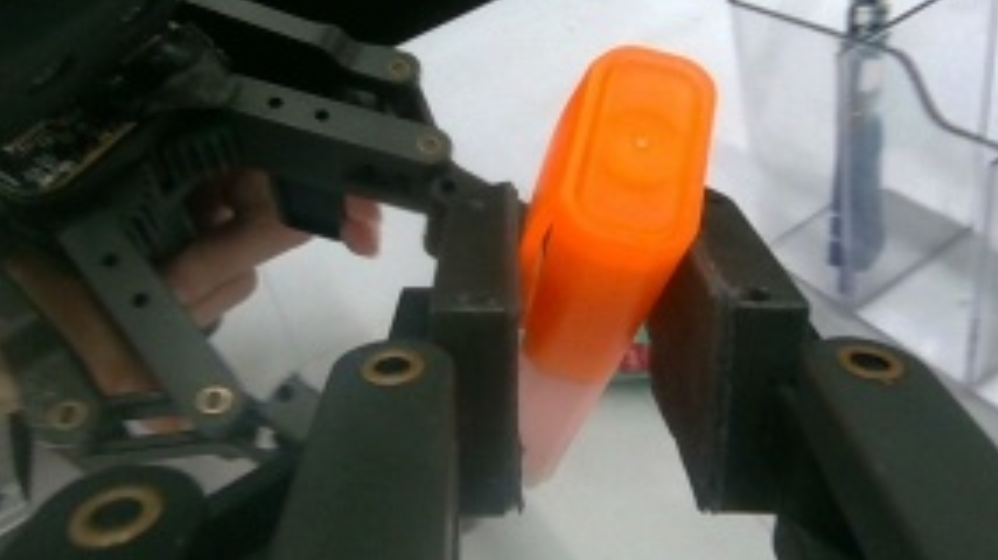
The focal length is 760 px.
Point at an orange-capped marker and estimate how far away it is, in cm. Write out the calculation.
Pixel: (618, 194)
Endpoints: (524, 244), (660, 289)
Apparent span = √((660 − 524)² + (289 − 244)²) = 143 px
True span ≈ 1.7 cm
Depth = focal length × true span ÷ apparent span = 760 × 1.7 ÷ 143 = 9.0 cm
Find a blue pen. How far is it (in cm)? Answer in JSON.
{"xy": [856, 229], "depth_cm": 21.6}
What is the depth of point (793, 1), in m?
0.226
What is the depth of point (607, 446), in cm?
23.0
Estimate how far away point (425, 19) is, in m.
1.177
